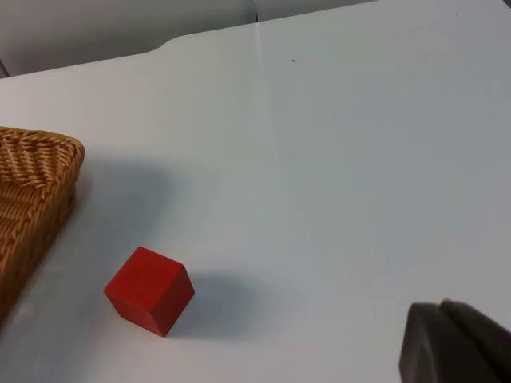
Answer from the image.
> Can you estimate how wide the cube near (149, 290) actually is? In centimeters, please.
Somewhere near 6.5 centimeters.
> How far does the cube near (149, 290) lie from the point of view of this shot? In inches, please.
The depth is 15.5 inches.
